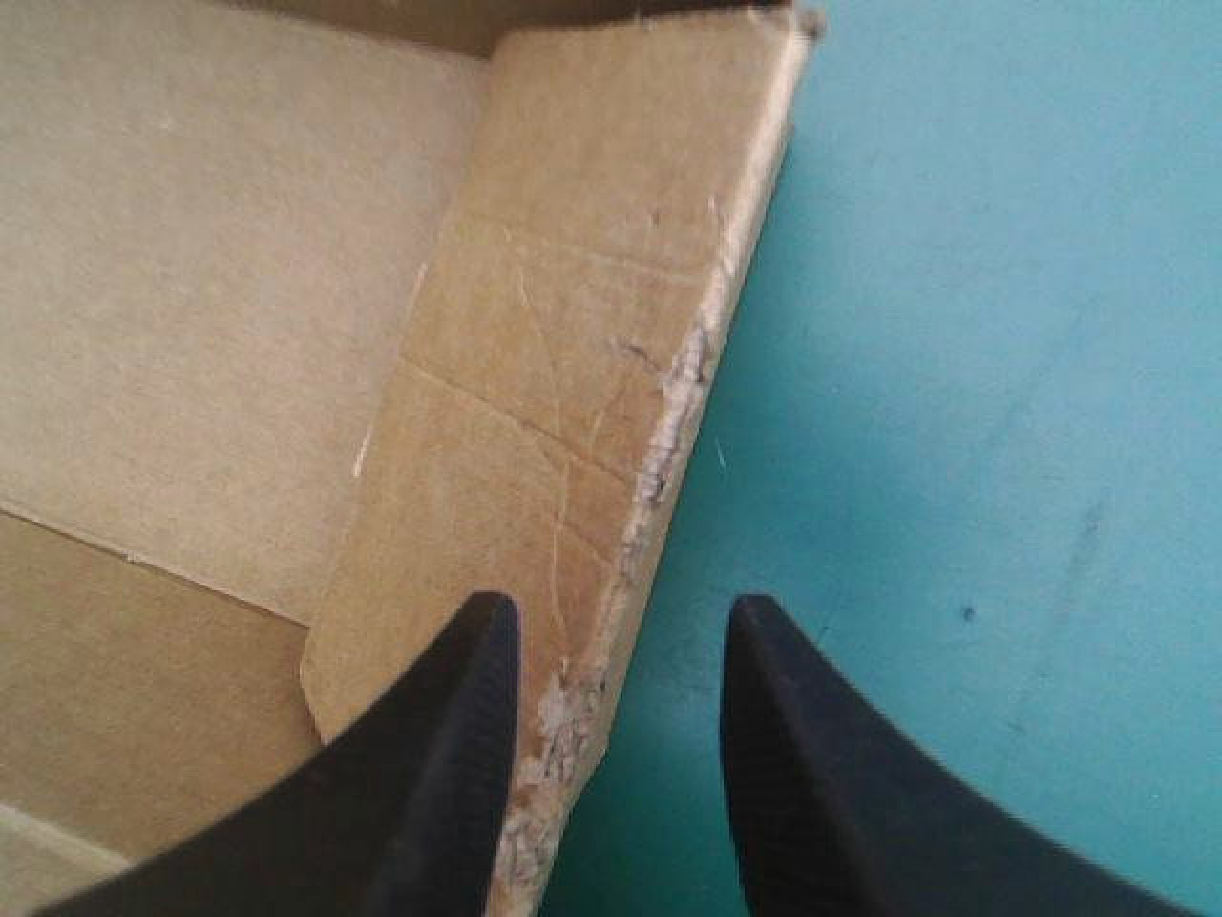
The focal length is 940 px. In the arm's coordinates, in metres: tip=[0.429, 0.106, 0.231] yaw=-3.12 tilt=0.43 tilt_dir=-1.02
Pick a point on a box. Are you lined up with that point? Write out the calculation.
Box: pixel (371, 277)
Where the gripper would land: (728, 533)
Error right in the image ≈ -0.106 m
Error up in the image ≈ 0.071 m
Image right, in the arm's axes = (cos(yaw), sin(yaw)) = (cos(-3.12), sin(-3.12)) = (-1.000, -0.022)
Image up, in the arm's axes = (-sin(yaw), cos(yaw)) = (0.022, -1.000)
Move = error right × image right + error up × image up = -0.106 × (-1.000, -0.022) + 0.071 × (0.022, -1.000) = (0.108, -0.069) m
New position = tip + move = (0.429, 0.106) + (0.108, -0.069) = (0.537, 0.037) m
Length of the move = √(0.108² + (-0.069)²) = 0.128 m
Lined up (within 0.02 m)? 0.128 ≥ 0.02, so no
